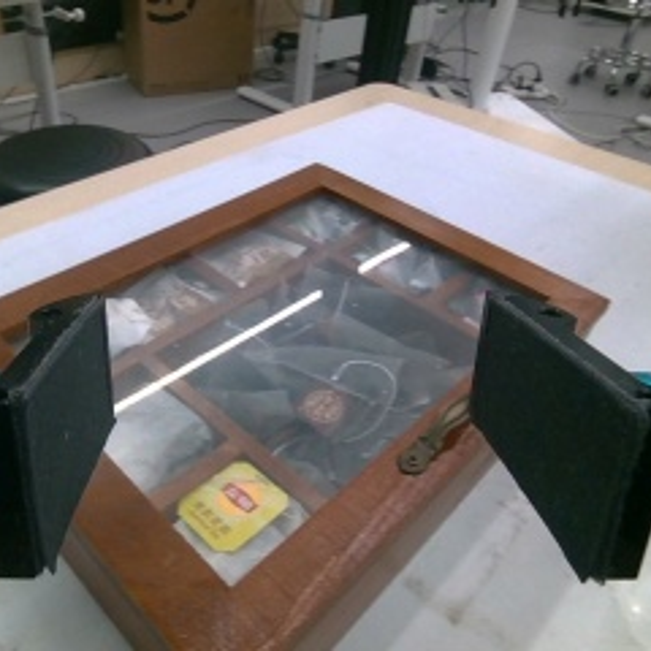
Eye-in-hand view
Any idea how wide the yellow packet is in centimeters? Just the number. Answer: 3.1
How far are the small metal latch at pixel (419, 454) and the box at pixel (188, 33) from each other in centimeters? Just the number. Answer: 266.4
